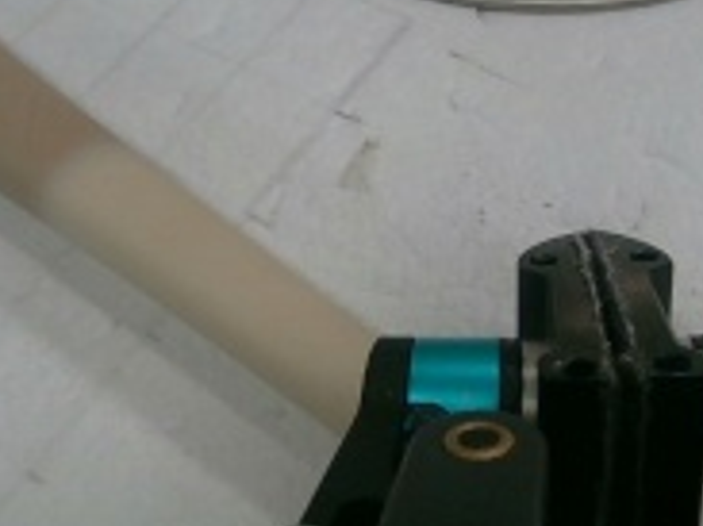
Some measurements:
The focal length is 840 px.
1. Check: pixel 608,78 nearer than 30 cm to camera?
yes
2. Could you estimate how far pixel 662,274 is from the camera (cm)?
8.8 cm from the camera.
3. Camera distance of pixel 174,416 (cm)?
Looks like 12.2 cm.
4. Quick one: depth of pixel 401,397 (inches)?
Roughly 3.1 in from the viewpoint.
